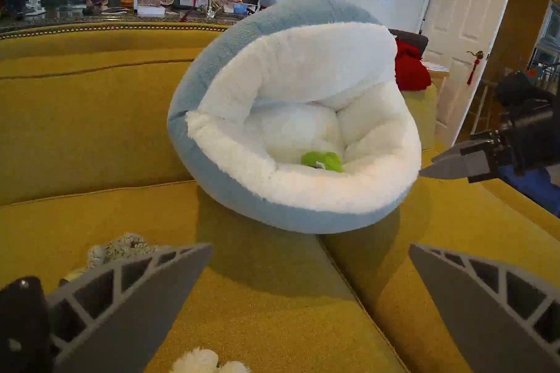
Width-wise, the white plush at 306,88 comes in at 24 centimeters.
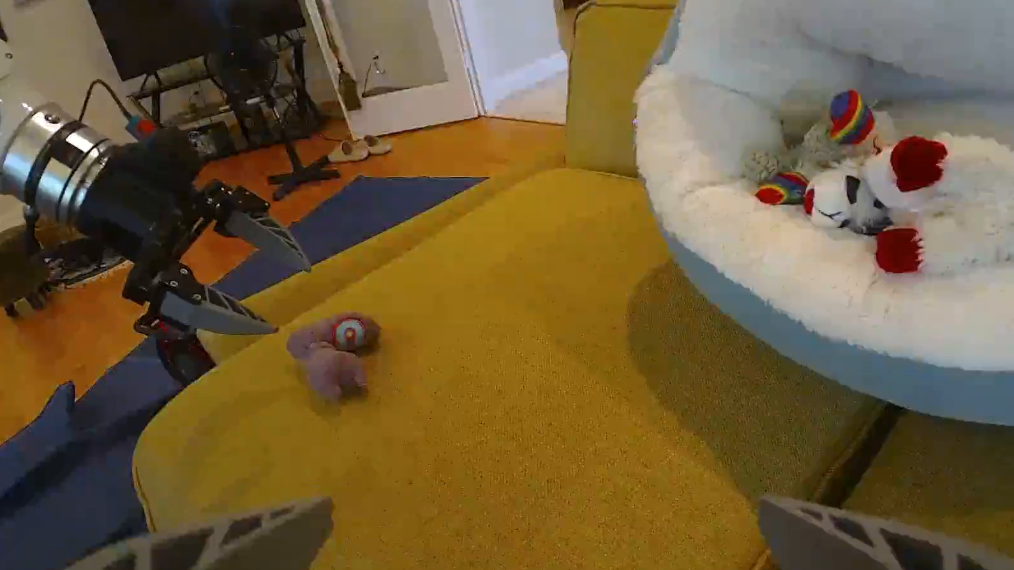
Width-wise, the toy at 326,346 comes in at 8 centimeters.
